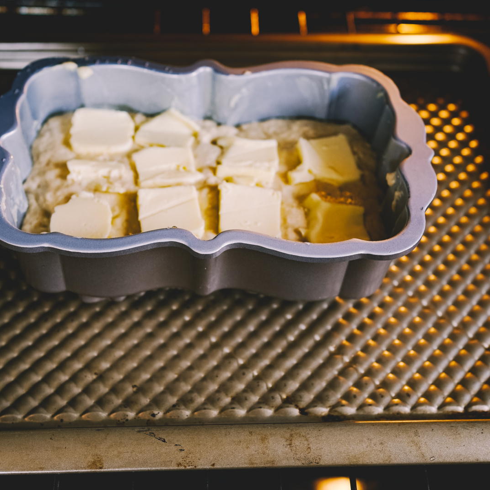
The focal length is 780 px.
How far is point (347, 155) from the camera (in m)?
0.460
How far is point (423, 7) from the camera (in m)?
0.571
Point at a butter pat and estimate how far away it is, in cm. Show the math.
Pixel: (325, 161)
Edge pixels: (290, 172), (354, 160)
Apparent span = √((354 − 290)² + (172 − 160)²) = 65 px
Actual span ≈ 3.9 cm
Depth = focal length × actual span / apparent span = 780 × 3.9 / 65 = 46.8 cm
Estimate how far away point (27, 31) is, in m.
0.548
